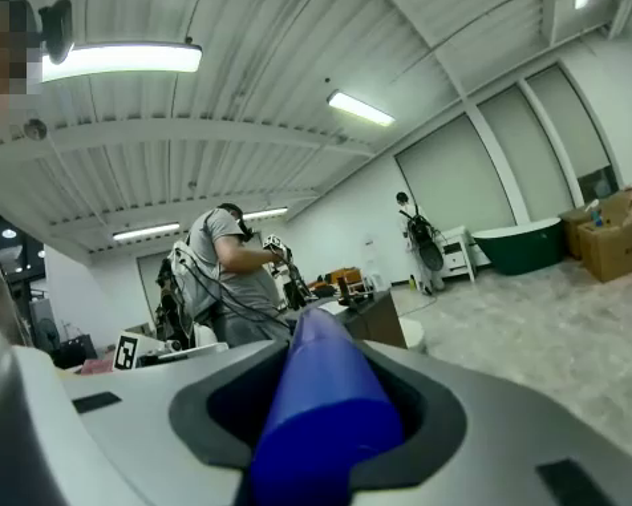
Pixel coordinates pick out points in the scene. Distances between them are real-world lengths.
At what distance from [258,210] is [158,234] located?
243.3 centimetres

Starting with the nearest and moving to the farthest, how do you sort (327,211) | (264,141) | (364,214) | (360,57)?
1. (360,57)
2. (264,141)
3. (364,214)
4. (327,211)

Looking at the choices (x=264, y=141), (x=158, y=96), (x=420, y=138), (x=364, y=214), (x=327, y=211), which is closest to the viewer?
(x=158, y=96)

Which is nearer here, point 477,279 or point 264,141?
point 264,141

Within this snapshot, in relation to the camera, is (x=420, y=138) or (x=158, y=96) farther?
(x=420, y=138)

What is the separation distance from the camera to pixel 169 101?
129.8 centimetres

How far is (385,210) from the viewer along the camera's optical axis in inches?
156.34

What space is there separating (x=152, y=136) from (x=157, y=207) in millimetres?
1990

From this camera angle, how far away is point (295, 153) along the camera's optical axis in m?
3.09

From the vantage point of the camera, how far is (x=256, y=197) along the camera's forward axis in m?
4.04

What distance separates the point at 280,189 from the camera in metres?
4.34

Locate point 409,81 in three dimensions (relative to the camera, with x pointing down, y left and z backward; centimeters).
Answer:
(-223.9, -123.2, -197.7)

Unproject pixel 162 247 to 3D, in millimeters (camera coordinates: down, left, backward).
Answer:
(-95, 3733, -4209)

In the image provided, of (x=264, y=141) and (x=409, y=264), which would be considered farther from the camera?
(x=409, y=264)

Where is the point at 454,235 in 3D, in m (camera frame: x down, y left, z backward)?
(-0.244, -2.100, -2.674)

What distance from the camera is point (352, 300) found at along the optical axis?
125.0cm

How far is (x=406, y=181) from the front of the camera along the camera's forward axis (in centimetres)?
356.8

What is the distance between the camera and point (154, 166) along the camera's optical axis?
6.748 ft

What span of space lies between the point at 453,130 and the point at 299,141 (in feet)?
8.65

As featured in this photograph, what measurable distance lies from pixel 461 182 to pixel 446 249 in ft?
3.99

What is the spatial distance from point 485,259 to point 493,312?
1552 mm

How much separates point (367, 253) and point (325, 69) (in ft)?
11.11

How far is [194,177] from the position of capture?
2680 mm
